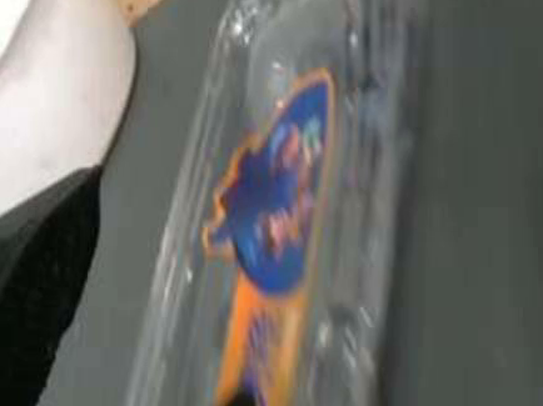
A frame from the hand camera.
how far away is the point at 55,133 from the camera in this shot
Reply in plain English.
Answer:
The scene depth at the point at 55,133 is 358 millimeters.
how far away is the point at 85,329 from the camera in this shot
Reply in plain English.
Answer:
The scene depth at the point at 85,329 is 321 millimeters.
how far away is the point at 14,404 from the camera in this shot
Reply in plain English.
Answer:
The scene depth at the point at 14,404 is 89 millimeters.
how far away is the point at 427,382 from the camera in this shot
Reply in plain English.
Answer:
The scene depth at the point at 427,382 is 184 millimeters.
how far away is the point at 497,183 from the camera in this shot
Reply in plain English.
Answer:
The scene depth at the point at 497,183 is 198 millimeters.
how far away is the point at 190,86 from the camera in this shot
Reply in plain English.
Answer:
The scene depth at the point at 190,86 is 362 millimeters.
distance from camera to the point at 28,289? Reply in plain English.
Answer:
Measured from the camera, the point at 28,289 is 92 millimeters away.
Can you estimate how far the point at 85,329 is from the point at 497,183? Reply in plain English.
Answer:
The distance of the point at 497,183 from the point at 85,329 is about 217 millimeters.
